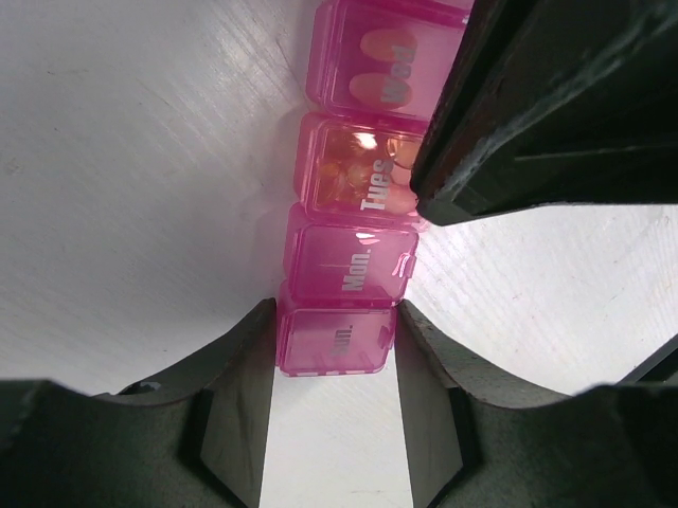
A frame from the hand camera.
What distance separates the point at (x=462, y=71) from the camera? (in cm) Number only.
7.6

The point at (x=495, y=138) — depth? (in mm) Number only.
71

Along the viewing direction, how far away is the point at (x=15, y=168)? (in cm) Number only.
10.6

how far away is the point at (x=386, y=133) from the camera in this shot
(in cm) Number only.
11.4

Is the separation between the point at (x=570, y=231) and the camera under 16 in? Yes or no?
Yes.

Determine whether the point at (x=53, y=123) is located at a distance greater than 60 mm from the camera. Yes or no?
Yes.

